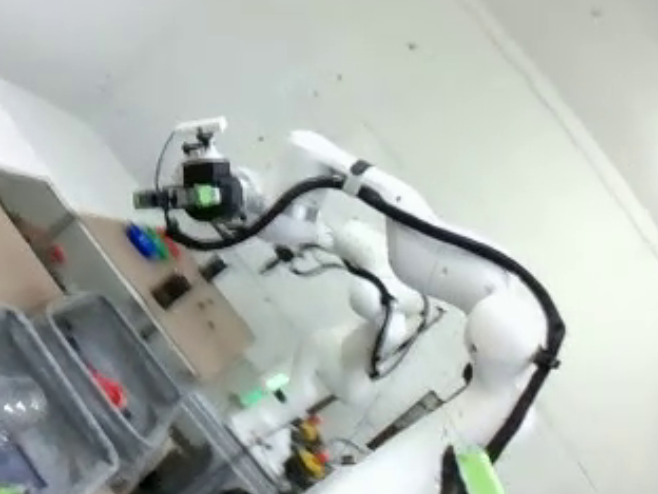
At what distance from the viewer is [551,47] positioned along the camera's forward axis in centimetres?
308.6

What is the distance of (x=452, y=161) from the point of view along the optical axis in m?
3.420

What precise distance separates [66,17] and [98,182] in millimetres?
715

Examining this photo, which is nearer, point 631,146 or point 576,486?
point 631,146

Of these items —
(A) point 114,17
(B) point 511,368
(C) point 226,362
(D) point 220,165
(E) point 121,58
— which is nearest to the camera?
(B) point 511,368

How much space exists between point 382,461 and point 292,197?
1.340ft

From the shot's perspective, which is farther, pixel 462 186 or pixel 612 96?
pixel 462 186

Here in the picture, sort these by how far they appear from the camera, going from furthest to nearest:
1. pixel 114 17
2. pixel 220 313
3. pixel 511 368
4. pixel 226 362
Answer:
pixel 114 17 > pixel 220 313 > pixel 226 362 > pixel 511 368

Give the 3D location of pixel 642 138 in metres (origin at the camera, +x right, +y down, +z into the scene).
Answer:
(1.288, -0.447, 2.939)

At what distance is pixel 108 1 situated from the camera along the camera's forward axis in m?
2.787

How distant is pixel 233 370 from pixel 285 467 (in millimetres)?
419

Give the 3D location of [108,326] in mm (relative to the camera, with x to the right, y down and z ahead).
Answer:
(-345, 124, 1163)

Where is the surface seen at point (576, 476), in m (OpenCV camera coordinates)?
(1.207, 1.060, 3.414)

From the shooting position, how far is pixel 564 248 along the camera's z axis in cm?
339.9

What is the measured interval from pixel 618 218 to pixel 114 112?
2.410 m

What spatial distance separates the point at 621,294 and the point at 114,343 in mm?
2801

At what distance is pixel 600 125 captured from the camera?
3202 millimetres

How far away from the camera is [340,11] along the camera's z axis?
3.418 m

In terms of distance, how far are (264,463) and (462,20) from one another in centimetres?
224.7

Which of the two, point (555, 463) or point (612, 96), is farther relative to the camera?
point (555, 463)

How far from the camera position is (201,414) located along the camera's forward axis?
204.8 cm

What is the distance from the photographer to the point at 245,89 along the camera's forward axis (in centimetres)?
346.8

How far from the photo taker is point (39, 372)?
2.637ft
